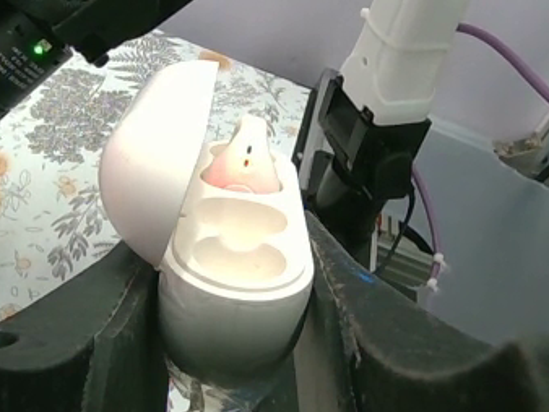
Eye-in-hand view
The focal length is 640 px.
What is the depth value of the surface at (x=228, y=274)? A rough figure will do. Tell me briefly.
It's about 10 cm away.
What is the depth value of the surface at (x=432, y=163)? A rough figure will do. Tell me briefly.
It's about 76 cm away.
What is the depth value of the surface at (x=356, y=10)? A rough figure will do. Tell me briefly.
It's about 78 cm away.
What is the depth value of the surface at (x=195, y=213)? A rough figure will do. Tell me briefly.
It's about 11 cm away.
